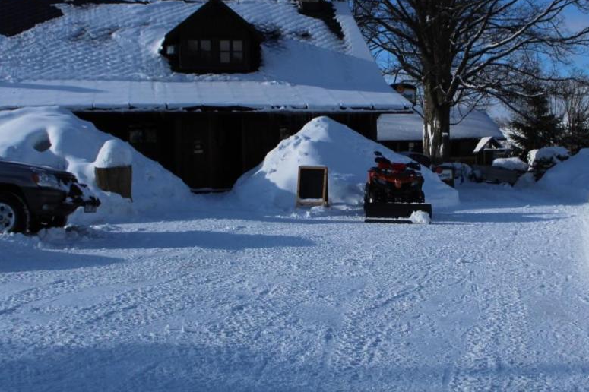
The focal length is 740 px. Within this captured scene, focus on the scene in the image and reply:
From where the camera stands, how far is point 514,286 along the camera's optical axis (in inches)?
302

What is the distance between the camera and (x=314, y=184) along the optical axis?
52.5ft

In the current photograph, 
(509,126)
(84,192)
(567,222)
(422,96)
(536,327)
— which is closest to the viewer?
(536,327)

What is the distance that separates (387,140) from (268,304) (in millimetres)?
46488

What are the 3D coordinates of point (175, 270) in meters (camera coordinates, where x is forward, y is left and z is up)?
(8.60, 1.35, -0.85)

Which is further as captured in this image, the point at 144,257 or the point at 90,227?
the point at 90,227

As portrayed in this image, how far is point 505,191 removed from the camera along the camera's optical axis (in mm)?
23907

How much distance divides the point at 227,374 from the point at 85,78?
19803 mm

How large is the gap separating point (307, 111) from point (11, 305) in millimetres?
15647

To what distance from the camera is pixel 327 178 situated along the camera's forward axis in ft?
52.2

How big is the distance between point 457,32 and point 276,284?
24.0 metres

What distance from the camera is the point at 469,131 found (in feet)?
183

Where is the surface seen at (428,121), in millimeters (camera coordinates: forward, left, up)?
(30976, -5659, 3138)

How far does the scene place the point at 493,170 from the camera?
30459 millimetres

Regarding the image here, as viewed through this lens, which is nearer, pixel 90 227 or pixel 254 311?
pixel 254 311

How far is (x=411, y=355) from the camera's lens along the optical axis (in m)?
5.21

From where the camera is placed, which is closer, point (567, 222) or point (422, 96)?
point (567, 222)

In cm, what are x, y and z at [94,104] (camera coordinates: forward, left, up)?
(2076, 540, 249)

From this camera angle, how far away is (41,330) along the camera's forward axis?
5883 mm

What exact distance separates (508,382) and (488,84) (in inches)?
1001

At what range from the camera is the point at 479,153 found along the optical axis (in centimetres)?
5433

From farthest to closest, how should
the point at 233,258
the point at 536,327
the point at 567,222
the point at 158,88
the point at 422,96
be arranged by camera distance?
the point at 422,96 > the point at 158,88 > the point at 567,222 > the point at 233,258 > the point at 536,327

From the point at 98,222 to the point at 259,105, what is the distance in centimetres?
913
